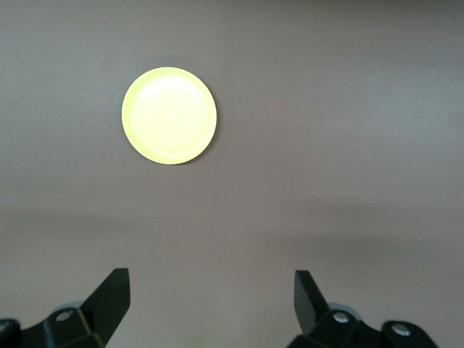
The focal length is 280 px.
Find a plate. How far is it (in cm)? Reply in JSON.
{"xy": [170, 116], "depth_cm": 55.1}
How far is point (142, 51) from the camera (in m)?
0.54
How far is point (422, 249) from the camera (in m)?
0.59
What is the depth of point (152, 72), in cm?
53.1
